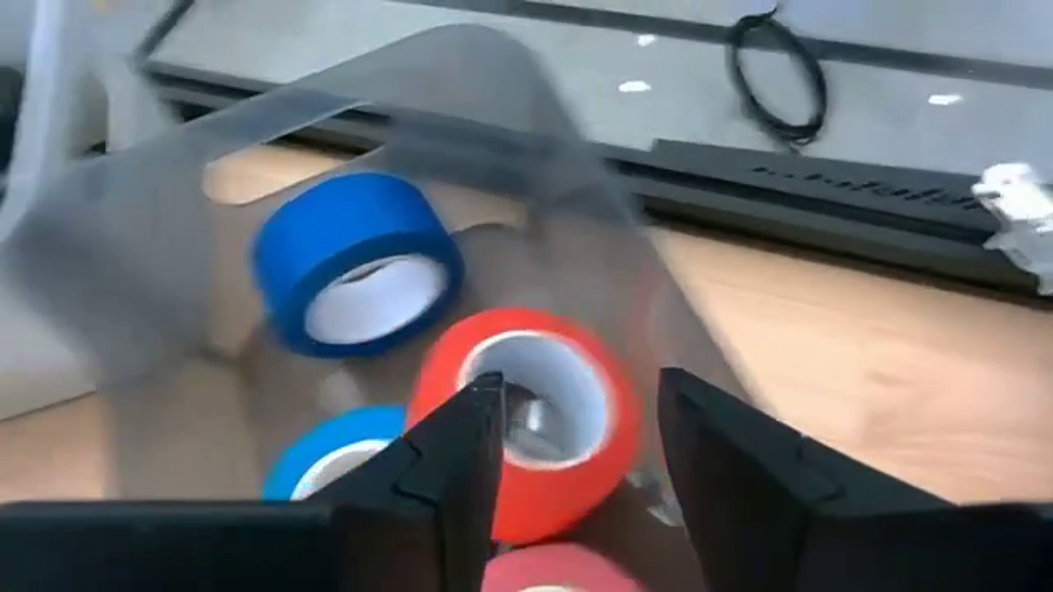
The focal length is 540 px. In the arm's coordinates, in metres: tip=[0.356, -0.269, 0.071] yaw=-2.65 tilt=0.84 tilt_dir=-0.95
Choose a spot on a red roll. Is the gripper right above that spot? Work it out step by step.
Red roll: at (552, 413)
Where the gripper would land: (586, 431)
Offset right in the picture ≈ -0.010 m
Offset up in the picture ≈ 0.007 m
Picture right, in the arm's axes = (cos(yaw), sin(yaw)) = (cos(-2.65), sin(-2.65)) = (-0.882, -0.472)
Picture up, in the arm's axes = (-sin(yaw), cos(yaw)) = (0.472, -0.882)
Move = offset right × picture right + offset up × picture up = -0.010 × (-0.882, -0.472) + 0.007 × (0.472, -0.882) = (0.012, -0.001) m
Goal = tip + move = (0.356, -0.269) + (0.012, -0.001) = (0.368, -0.270) m
Distance to move = √(0.012² + (-0.001)²) = 0.012 m
Lined up (within 0.02 m)? 0.012 < 0.02, so yes
